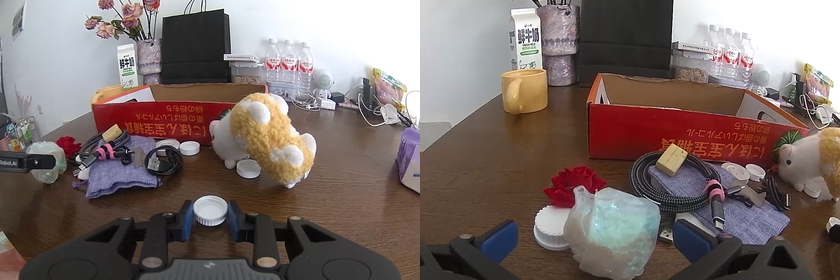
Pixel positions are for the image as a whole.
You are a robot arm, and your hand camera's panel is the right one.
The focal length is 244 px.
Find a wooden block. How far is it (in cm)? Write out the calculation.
Position in the image: (671, 159)
Edges: (662, 153), (680, 166)
Apparent size = √((680 - 662)² + (166 - 153)²) = 22 px
Actual size ≈ 2.3 cm
Distance from the camera = focal length × actual size / apparent size = 244 × 2.3 / 22 = 25.5 cm
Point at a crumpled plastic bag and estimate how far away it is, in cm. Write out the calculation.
Position in the image: (614, 237)
Edges: (565, 221), (655, 247)
Apparent size = √((655 - 565)² + (247 - 221)²) = 94 px
Actual size ≈ 5.5 cm
Distance from the camera = focal length × actual size / apparent size = 244 × 5.5 / 94 = 14.3 cm
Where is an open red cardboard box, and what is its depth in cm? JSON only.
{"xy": [679, 130], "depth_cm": 27.2}
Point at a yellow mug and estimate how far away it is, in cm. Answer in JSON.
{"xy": [524, 95], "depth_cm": 44.1}
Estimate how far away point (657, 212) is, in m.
0.146
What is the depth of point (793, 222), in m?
0.194
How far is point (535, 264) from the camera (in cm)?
16.8
